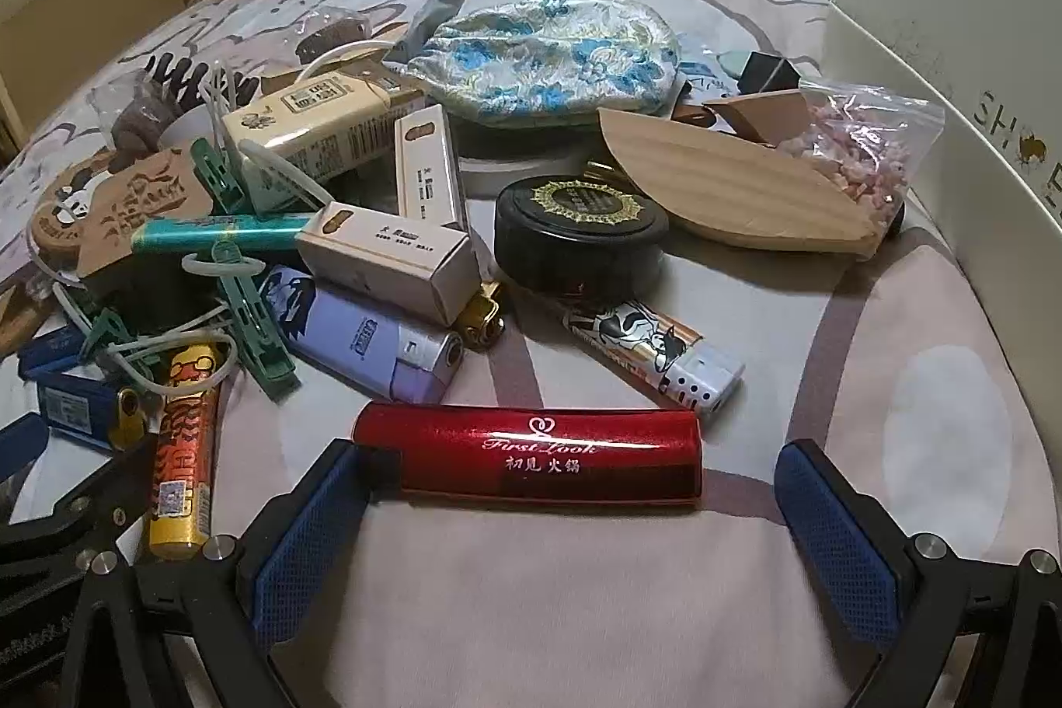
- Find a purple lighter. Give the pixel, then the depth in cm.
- (369, 336), 12 cm
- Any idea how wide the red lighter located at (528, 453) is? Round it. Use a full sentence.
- The real-world width of the red lighter located at (528, 453) is close to 2 cm.
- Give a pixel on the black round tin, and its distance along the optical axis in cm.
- (580, 231), 12 cm
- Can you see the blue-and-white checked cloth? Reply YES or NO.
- NO
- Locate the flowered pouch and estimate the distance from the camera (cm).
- (555, 61), 17 cm
